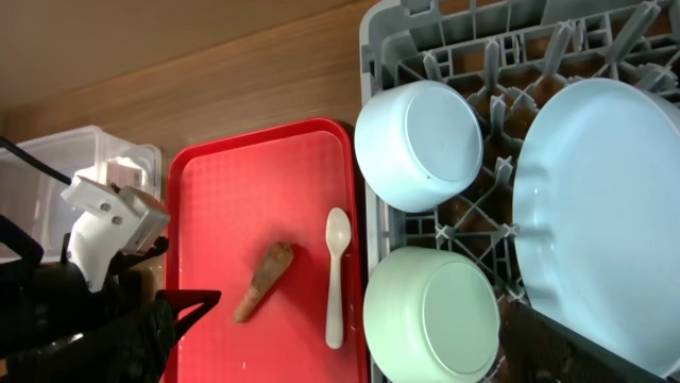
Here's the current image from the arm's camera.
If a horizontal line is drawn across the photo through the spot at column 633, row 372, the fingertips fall above it.
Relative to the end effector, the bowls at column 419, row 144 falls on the right.
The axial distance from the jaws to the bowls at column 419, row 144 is 7 in.
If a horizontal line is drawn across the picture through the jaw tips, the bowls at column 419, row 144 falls above it.
